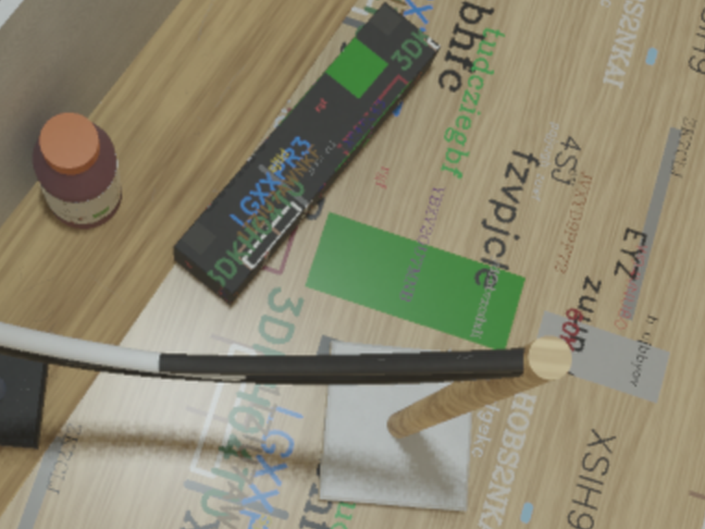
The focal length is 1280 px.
range to the box at pixel (x=306, y=154) - 75.2 centimeters
the bottle at pixel (x=78, y=171) camera range - 67.1 centimeters
point (x=535, y=233) distance from viewpoint - 80.4 centimeters
point (x=17, y=180) camera distance - 73.0 centimeters
distance from camera to point (x=509, y=356) - 45.5 centimeters
point (x=346, y=350) depth - 75.8 centimeters
closer to camera (point (x=326, y=378) vs point (x=126, y=56)) - point (x=326, y=378)
point (x=511, y=324) range from camera - 79.0 centimeters
